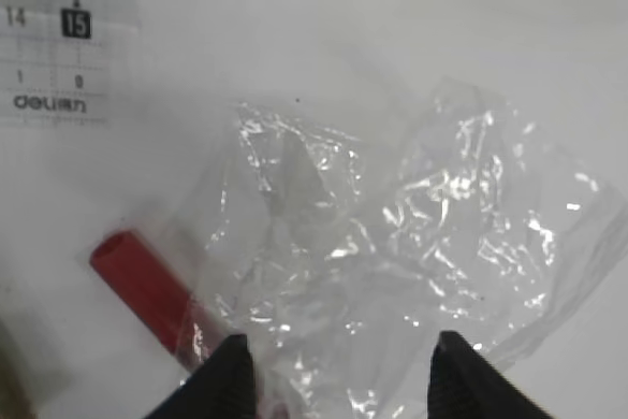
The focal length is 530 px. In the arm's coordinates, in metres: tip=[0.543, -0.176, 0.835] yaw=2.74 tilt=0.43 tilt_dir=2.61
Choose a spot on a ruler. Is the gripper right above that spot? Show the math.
Ruler: pixel (54, 40)
Where the gripper would land: (271, 254)
Offset right in the image ≈ -0.044 m
Offset up in the image ≈ 0.066 m
Image right, in the arm's axes = (cos(yaw), sin(yaw)) = (cos(2.74), sin(2.74)) = (-0.920, 0.391)
Image up, in the arm's axes = (-sin(yaw), cos(yaw)) = (-0.391, -0.920)
Move = offset right × image right + offset up × image up = -0.044 × (-0.920, 0.391) + 0.066 × (-0.391, -0.920) = (0.015, -0.078) m
New position = tip + move = (0.543, -0.176) + (0.015, -0.078) = (0.558, -0.254) m
Distance to move = √(0.015² + (-0.078)²) = 0.079 m
Lined up (within 0.02 m)? 0.079 ≥ 0.02, so no
